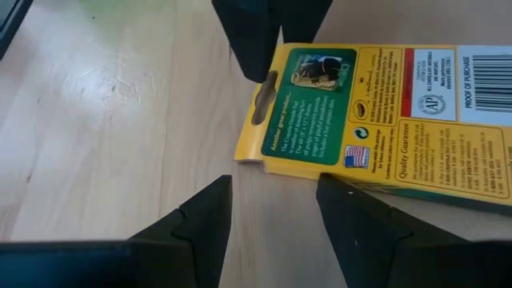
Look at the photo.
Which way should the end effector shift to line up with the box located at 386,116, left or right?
Right
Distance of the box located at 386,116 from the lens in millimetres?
100 millimeters
